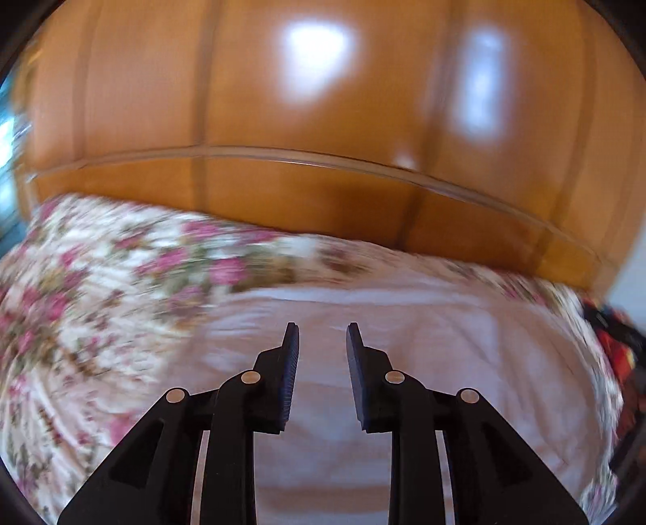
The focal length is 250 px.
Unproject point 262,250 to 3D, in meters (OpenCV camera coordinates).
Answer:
(-0.087, -0.027, 0.352)

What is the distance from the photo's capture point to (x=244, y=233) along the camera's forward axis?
0.38m

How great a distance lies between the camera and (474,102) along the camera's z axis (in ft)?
0.94

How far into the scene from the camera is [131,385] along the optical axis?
17.0 cm

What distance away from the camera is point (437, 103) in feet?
0.99

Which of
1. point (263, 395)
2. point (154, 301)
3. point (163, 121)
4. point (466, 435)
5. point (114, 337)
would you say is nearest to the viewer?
point (466, 435)

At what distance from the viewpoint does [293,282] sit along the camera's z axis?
320 mm

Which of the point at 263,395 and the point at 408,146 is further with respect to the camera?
the point at 408,146

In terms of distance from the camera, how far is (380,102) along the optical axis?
31.3 centimetres

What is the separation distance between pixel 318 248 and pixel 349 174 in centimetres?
13.6

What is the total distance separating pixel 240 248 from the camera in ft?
1.14

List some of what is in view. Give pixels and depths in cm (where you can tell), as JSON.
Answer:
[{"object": "glossy orange wooden wardrobe", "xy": [323, 121], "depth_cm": 33.8}, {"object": "pale pink garment", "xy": [363, 323]}, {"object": "floral bedsheet", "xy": [101, 275]}]

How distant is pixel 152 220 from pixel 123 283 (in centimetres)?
14.9

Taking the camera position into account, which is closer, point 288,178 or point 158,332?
point 158,332

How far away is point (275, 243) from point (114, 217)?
0.34m

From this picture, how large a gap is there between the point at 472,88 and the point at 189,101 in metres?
0.47

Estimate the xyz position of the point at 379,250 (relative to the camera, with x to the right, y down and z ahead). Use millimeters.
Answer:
(94, -32, 405)

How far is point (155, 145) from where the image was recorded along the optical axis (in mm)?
347
